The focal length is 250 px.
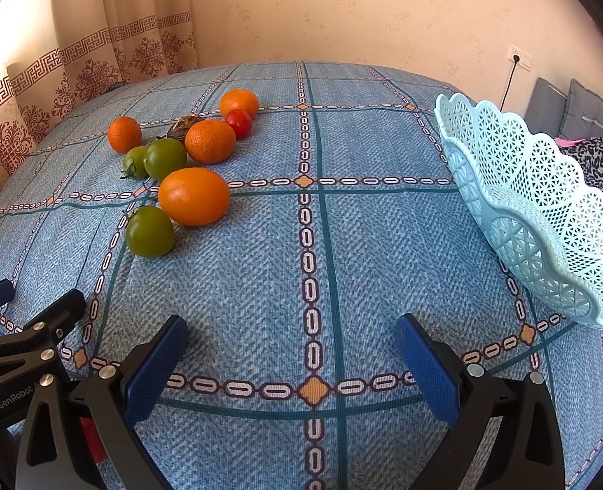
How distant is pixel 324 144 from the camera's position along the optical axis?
20.0cm

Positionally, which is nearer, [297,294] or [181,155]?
[297,294]

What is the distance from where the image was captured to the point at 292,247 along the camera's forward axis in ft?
0.45

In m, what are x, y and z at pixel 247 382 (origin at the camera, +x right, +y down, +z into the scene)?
(-0.022, 0.059, 0.095)

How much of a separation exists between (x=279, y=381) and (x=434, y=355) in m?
0.06

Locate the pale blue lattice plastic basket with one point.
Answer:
[539, 208]

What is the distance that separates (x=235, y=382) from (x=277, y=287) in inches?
2.00

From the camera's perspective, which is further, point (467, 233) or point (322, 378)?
point (467, 233)

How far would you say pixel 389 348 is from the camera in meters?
0.11

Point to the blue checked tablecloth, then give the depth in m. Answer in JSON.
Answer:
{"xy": [375, 265], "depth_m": 0.133}

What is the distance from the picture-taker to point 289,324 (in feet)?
0.37

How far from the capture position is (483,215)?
0.10m

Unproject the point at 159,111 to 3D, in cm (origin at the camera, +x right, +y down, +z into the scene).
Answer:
(-18.0, -17.3, 25.5)

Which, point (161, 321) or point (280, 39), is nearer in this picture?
point (161, 321)

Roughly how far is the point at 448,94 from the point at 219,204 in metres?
0.40

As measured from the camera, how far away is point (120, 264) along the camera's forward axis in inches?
4.96

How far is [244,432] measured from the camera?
0.08m

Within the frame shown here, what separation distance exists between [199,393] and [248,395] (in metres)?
0.02

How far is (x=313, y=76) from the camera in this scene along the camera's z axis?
1.072ft
